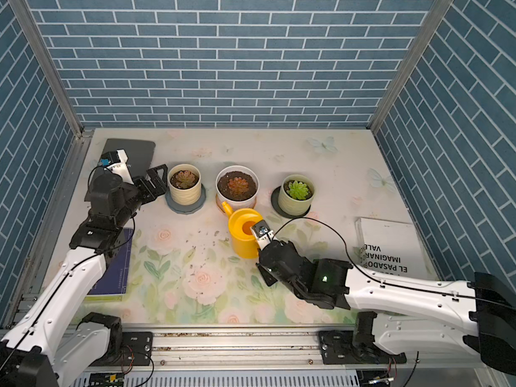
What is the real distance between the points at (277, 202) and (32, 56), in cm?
90.8
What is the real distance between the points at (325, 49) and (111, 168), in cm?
76.8
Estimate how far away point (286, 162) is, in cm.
113.8
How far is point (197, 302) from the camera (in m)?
0.823
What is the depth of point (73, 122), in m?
1.224
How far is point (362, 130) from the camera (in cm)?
125.2
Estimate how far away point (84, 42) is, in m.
0.983
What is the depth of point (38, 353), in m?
0.403
